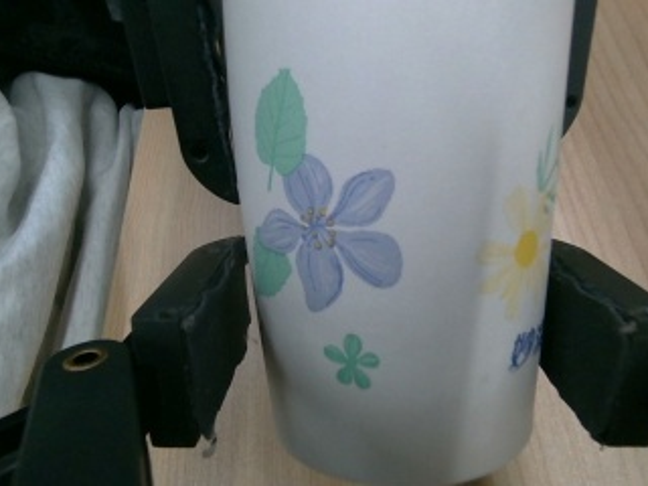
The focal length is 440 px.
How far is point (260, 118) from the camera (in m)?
0.06
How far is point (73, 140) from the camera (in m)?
0.22
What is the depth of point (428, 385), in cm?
6.6
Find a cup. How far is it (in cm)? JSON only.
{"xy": [397, 96], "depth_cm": 5.4}
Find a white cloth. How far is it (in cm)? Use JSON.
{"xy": [27, 146], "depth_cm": 21.1}
